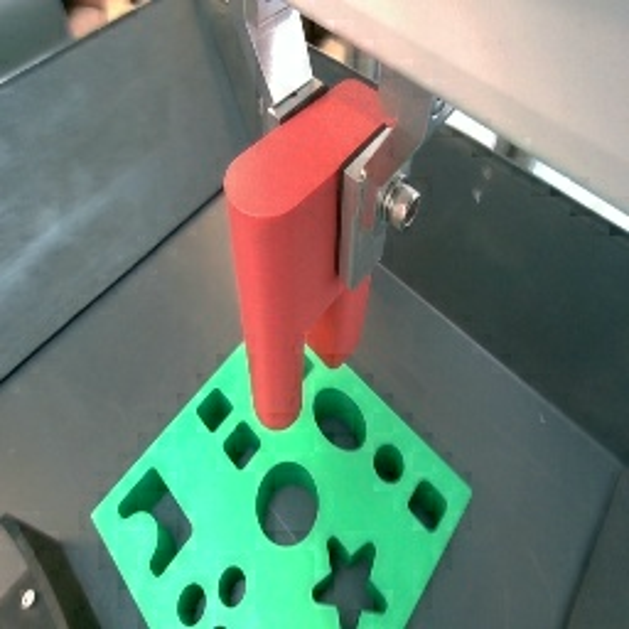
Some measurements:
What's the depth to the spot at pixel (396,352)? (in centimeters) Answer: 44
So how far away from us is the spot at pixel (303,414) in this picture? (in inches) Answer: 14
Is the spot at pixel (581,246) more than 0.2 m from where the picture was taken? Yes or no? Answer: yes
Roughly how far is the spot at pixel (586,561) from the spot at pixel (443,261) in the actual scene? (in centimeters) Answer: 25
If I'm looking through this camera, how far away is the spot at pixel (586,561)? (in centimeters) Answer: 34
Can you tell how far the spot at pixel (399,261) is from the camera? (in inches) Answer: 19
